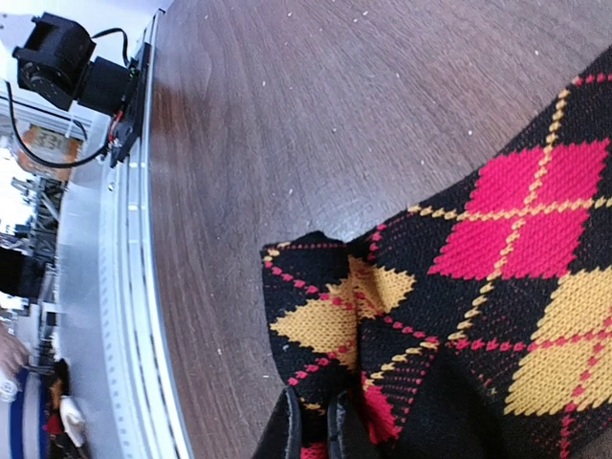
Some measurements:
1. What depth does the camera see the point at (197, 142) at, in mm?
194 mm.
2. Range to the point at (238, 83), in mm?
176 mm.
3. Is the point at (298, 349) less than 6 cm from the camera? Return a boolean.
False
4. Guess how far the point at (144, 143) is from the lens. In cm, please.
26.5 cm.
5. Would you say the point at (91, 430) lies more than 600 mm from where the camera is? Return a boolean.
False
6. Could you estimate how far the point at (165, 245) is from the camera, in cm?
19.7 cm.
